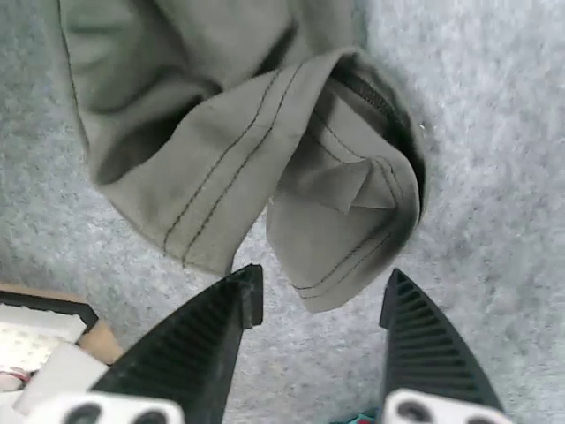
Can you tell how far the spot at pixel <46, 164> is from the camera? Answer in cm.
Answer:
About 20.7 cm
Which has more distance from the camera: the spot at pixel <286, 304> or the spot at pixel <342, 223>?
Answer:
The spot at pixel <286, 304>
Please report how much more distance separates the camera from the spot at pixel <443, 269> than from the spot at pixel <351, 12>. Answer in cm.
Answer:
About 6.0 cm
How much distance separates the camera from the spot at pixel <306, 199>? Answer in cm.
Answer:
About 20.6 cm
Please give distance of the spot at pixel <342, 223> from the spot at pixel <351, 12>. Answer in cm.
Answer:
About 9.9 cm
